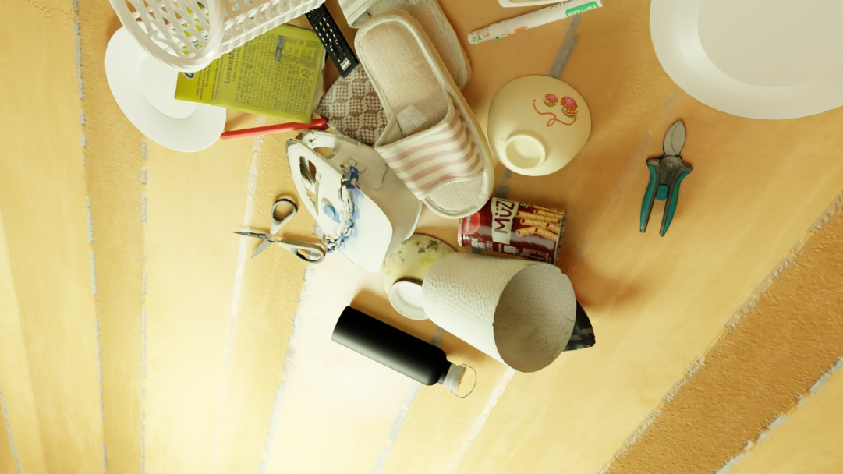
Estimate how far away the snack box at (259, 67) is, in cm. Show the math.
Endpoints: (178, 74), (319, 102)
Real size ≈ 17.9 cm
Apparent size = √((319 − 178)² + (102 − 74)²) = 144 px
Focal length ≈ 720 px
Depth = focal length × real size / apparent size = 720 × 17.9 / 144 = 89.5 cm
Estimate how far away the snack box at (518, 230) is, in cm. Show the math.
Endpoints: (459, 221), (561, 241)
Real size ≈ 12.9 cm
Apparent size = √((561 − 459)² + (241 − 221)²) = 104 px
Depth = focal length × real size / apparent size = 720 × 12.9 / 104 = 89.3 cm
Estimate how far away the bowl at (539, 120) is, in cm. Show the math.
Endpoints: (487, 125), (591, 125)
Real size ≈ 11.8 cm
Apparent size = 591 − 487 = 104 px
Depth = focal length × real size / apparent size = 720 × 11.8 / 104 = 81.7 cm
